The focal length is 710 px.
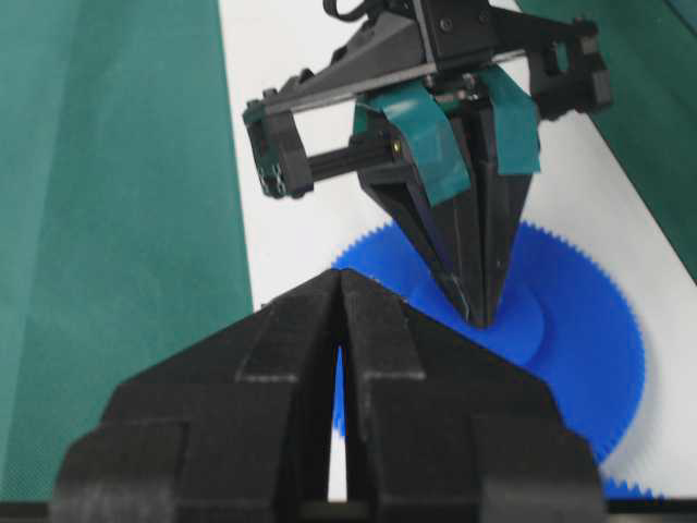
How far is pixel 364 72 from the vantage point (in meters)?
0.217

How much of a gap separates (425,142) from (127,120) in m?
0.276

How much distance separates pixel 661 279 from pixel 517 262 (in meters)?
0.072

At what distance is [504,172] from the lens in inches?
9.59

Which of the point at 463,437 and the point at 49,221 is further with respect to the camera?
the point at 49,221

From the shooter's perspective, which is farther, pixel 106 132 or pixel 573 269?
pixel 106 132

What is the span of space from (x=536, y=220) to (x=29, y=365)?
0.864 feet

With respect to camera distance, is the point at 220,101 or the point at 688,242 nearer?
the point at 688,242

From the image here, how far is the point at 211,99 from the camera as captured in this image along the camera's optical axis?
0.454 metres

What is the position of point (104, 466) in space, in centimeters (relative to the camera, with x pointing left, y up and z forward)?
(2.3, -1.9, 6.7)

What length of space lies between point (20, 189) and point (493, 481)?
39.9cm

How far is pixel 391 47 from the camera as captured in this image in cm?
21.8

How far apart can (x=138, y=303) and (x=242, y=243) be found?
0.203ft

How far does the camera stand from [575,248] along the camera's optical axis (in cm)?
34.8

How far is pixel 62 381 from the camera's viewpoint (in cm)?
32.4

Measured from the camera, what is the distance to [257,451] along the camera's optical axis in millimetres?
70

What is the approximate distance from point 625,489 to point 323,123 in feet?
0.867

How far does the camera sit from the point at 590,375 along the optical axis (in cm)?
30.5

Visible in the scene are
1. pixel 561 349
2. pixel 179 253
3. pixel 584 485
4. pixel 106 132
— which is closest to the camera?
pixel 584 485

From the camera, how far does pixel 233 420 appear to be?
0.075 m

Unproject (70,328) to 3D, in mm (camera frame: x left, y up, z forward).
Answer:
(132, -28, 343)

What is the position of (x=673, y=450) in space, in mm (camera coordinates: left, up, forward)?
(-136, -74, 293)

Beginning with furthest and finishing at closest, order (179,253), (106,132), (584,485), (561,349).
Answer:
(106,132)
(179,253)
(561,349)
(584,485)
